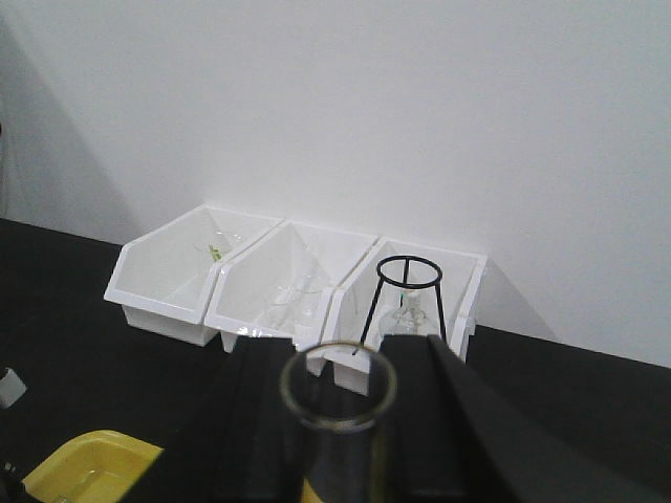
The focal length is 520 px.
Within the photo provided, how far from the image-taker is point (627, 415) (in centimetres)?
59.9

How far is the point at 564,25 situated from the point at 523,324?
396 millimetres

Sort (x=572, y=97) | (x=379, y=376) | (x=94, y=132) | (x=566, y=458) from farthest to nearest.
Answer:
1. (x=94, y=132)
2. (x=572, y=97)
3. (x=379, y=376)
4. (x=566, y=458)

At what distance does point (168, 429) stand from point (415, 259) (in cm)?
35.6

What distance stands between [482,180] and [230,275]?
0.357 m

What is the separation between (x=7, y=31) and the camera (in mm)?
908

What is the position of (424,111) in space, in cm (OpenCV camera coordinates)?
(11.8, -16.5, 68.7)

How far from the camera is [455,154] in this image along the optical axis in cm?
69.1

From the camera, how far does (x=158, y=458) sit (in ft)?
0.251

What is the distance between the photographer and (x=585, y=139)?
0.626 m

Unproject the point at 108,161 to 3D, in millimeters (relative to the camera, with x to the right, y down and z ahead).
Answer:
(-406, -132, 931)

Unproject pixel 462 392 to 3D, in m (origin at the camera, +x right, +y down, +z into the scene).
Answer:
(0.022, 0.027, 0.088)

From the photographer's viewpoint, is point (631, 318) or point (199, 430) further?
point (631, 318)

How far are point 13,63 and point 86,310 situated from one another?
492 mm

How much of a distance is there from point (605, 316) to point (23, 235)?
1.045 meters

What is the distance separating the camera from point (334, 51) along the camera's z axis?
2.303 feet

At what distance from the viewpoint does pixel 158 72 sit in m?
0.821

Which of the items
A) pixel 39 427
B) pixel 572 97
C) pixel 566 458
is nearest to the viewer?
pixel 566 458

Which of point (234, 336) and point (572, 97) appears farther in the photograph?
point (234, 336)

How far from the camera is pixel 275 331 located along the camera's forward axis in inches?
24.81

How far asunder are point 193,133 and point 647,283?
688 millimetres

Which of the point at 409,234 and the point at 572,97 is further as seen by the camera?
the point at 409,234

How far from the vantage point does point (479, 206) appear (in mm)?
704
